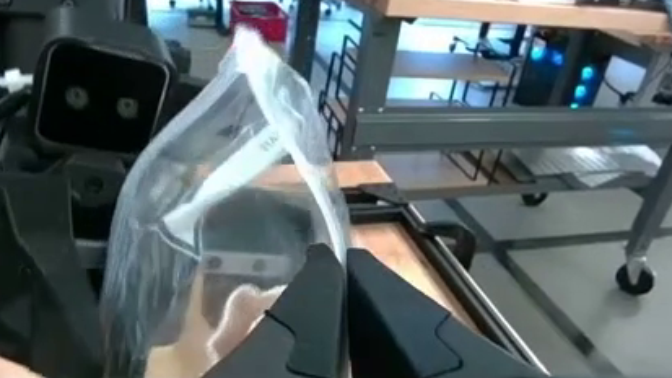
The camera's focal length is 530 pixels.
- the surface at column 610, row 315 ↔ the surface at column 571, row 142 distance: 0.71 metres
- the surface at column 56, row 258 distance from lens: 0.15 metres
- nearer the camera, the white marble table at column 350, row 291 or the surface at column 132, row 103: not in view
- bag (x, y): column 209, row 201
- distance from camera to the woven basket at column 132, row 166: not in view
